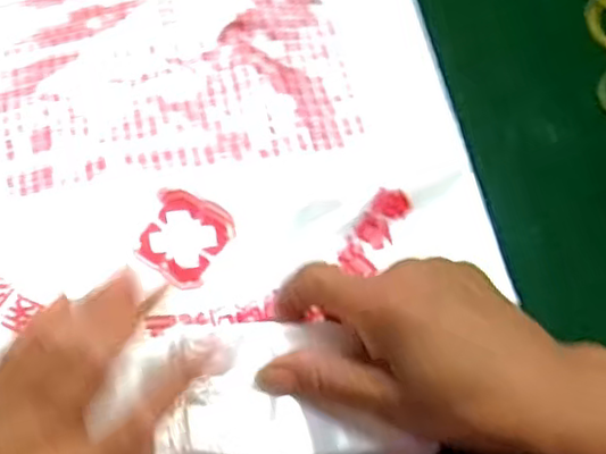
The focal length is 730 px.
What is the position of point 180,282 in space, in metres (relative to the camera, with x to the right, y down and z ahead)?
(-0.060, 0.027, 0.355)

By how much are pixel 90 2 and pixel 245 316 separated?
0.645 feet

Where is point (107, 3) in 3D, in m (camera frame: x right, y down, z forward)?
(-0.109, -0.125, 0.397)

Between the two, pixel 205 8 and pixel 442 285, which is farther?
pixel 205 8

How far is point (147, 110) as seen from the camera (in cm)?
38.6

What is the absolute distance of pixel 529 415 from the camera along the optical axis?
291mm

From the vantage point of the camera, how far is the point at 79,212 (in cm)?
35.7

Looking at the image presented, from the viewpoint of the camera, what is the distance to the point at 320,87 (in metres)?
0.411

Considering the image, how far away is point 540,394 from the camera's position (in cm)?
29.5

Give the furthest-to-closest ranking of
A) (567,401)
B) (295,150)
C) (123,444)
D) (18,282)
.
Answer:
(295,150) → (18,282) → (567,401) → (123,444)

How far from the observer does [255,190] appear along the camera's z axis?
37.8 cm

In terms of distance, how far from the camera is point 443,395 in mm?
297

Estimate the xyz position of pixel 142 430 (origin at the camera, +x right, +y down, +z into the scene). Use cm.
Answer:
(-5.9, 7.6, 26.6)

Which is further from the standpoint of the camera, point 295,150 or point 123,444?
point 295,150

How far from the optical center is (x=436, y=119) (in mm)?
408

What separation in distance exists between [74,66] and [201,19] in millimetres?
76

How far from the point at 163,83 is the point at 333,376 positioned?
183 millimetres

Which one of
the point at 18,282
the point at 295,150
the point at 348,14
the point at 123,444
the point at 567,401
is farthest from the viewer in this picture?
the point at 348,14

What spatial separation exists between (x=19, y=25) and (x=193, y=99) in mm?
108

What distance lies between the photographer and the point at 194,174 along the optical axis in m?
0.375

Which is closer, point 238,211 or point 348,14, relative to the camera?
point 238,211

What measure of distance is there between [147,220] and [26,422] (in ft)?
0.420

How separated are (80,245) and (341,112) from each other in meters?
0.157
